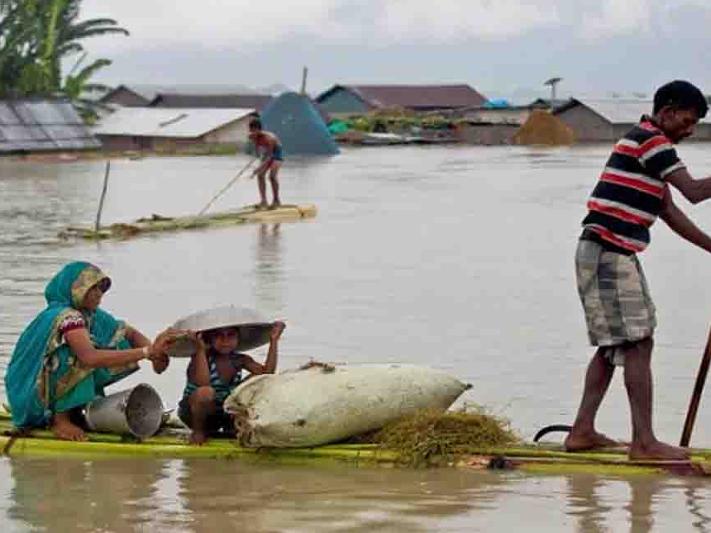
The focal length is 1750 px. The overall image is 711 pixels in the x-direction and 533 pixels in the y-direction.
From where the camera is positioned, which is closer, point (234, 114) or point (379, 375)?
point (379, 375)

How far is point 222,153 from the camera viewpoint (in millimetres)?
43806

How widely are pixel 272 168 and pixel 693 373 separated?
33.1ft

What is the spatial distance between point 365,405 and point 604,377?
784 millimetres

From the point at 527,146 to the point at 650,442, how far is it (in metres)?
43.6

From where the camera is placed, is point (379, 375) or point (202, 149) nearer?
point (379, 375)

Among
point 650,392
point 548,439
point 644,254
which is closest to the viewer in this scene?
point 650,392

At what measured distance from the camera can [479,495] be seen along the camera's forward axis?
538cm

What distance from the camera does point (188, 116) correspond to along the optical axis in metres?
47.4

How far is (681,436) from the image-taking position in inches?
246

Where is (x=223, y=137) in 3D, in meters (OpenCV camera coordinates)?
(-3.51, -3.43, 46.72)

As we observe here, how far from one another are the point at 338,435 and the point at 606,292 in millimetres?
1040

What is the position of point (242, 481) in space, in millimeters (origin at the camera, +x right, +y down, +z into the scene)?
(-362, 690, 5630)

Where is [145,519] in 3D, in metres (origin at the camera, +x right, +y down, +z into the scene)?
(-0.63, 0.75, 5.24)

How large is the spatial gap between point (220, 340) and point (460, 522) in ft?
4.06

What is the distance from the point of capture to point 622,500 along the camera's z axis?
5267mm

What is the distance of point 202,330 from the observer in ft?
19.1

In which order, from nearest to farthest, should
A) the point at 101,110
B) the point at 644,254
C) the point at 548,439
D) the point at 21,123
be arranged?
the point at 548,439 → the point at 644,254 → the point at 21,123 → the point at 101,110

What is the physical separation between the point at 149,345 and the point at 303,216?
41.1ft

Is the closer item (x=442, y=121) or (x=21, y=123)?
(x=21, y=123)

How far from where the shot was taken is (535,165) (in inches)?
1399

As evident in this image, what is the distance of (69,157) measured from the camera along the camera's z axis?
133 ft

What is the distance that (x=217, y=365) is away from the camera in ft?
19.5
